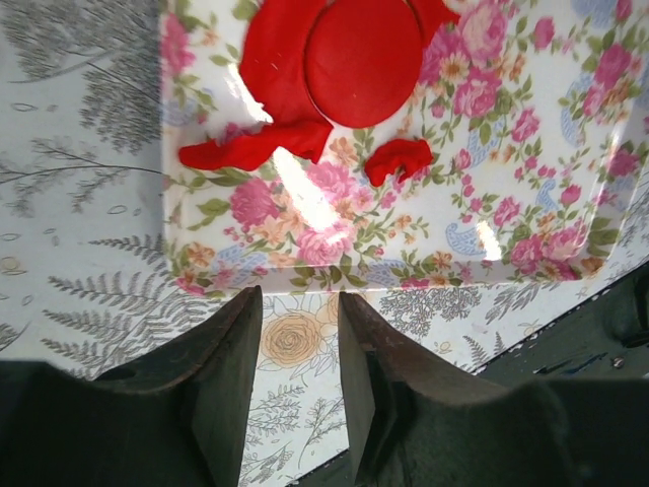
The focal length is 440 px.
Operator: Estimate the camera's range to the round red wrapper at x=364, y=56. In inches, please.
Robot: 8.5 in.
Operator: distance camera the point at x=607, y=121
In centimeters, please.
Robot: 28.3 cm.
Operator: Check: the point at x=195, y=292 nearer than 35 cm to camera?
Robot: Yes.
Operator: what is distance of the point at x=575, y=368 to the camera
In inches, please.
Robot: 14.6 in.
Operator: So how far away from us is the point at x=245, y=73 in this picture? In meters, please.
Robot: 0.206 m.
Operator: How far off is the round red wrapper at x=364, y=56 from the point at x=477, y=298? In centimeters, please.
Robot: 18.3 cm.
